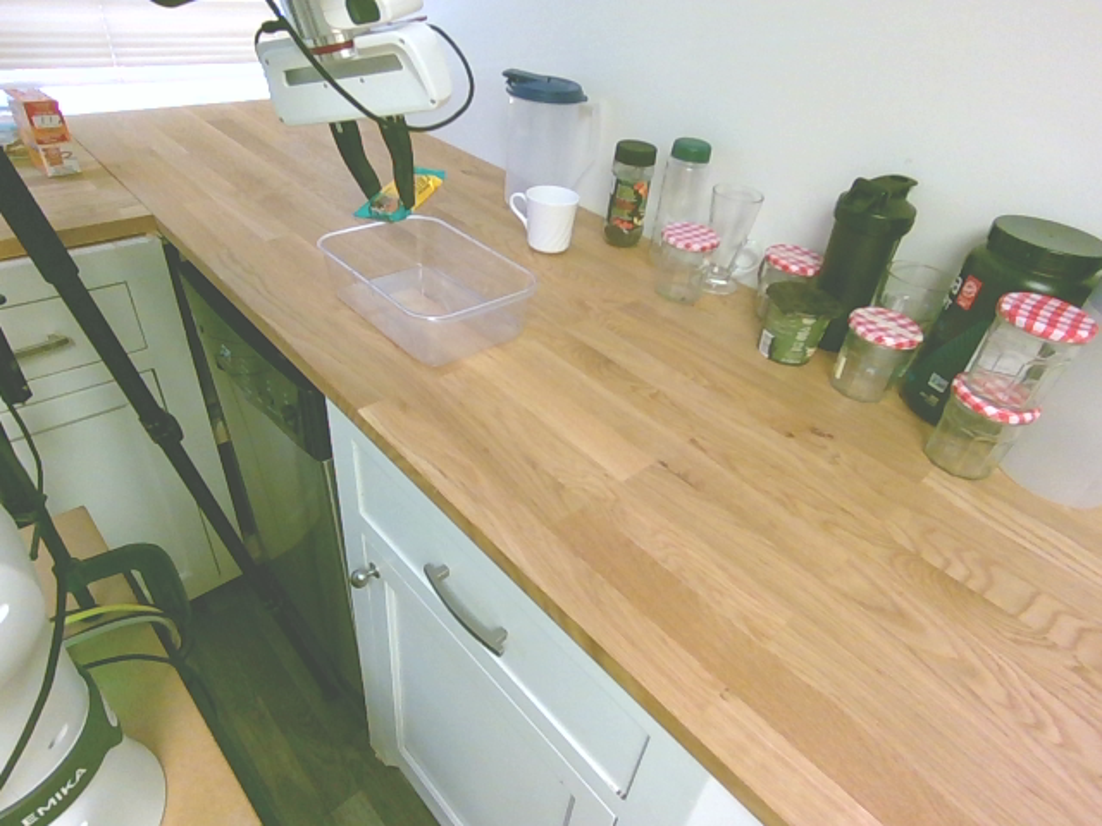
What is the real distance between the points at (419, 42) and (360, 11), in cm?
5.4
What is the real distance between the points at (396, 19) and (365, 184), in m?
0.181
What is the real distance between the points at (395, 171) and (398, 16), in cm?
15.1
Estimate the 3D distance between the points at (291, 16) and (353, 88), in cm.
7.7
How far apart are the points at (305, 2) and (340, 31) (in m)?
0.035
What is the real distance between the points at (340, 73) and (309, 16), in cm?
6.0
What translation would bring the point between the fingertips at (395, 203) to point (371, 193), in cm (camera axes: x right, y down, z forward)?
-2.4, -0.8, -1.1
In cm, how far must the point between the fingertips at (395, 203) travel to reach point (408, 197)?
2.8
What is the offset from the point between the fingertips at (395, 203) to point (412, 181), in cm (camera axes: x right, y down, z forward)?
2.3, -1.8, -2.0
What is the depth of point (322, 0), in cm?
59.0
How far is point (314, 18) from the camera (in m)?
0.601
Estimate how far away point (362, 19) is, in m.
0.596
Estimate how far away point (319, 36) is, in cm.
61.1
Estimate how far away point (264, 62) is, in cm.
67.4
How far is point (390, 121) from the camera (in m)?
0.673
